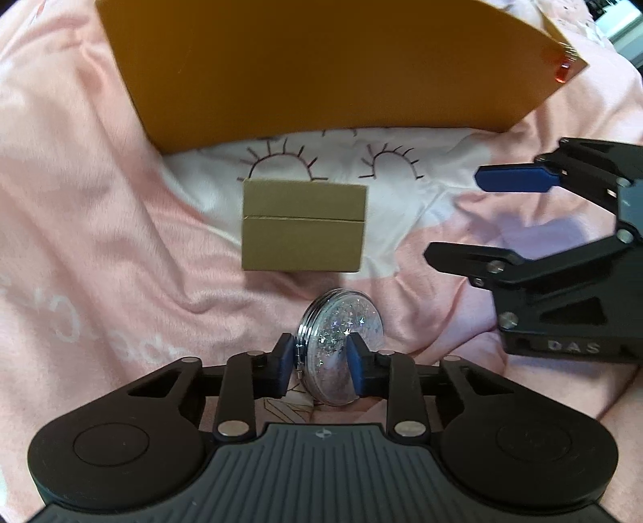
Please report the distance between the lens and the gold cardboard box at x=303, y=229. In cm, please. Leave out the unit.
16.5
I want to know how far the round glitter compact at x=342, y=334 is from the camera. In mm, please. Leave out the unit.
142
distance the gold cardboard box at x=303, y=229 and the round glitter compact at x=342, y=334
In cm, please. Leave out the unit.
6.1
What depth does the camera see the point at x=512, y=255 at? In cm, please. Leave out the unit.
12.2
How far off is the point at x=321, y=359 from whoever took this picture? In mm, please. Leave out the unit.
133
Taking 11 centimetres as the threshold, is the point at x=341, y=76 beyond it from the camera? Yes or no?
Yes.
